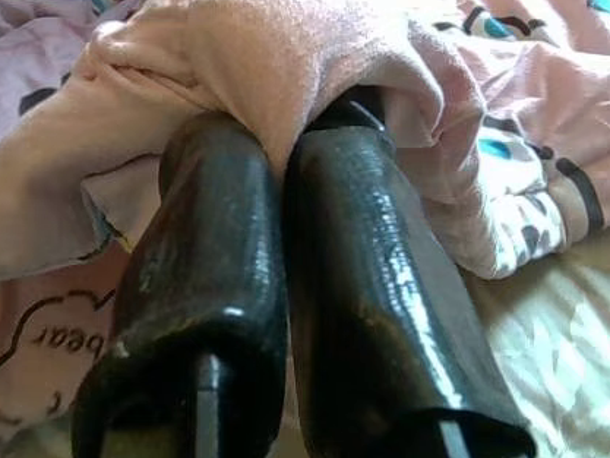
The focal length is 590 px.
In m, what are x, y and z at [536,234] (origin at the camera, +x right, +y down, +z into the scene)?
(0.153, 0.003, 0.404)

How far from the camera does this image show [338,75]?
7.9 cm

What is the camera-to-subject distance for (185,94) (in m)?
0.09

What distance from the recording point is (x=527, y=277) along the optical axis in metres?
0.42

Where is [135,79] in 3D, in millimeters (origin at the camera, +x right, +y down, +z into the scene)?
(-30, -26, 100)

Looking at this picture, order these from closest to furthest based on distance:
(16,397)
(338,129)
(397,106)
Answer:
(338,129)
(397,106)
(16,397)

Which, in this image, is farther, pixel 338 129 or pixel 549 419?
pixel 549 419

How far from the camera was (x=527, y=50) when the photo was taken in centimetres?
50.4

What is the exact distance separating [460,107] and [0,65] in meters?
0.51

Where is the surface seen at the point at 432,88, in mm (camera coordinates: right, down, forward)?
(20, -23, 94)

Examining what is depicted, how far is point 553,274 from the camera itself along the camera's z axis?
1.392 feet

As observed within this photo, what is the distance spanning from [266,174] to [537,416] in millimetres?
356

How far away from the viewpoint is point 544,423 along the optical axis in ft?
1.21

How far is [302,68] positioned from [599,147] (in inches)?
16.62

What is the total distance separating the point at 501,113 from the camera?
18.01 inches

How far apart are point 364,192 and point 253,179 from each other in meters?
0.01

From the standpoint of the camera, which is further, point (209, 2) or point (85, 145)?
point (85, 145)

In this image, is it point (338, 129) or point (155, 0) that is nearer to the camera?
point (338, 129)

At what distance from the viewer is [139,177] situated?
0.11 meters

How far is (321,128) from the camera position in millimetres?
77

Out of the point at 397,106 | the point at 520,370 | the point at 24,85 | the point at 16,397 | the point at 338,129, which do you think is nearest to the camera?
the point at 338,129

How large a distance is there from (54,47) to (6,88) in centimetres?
9.8
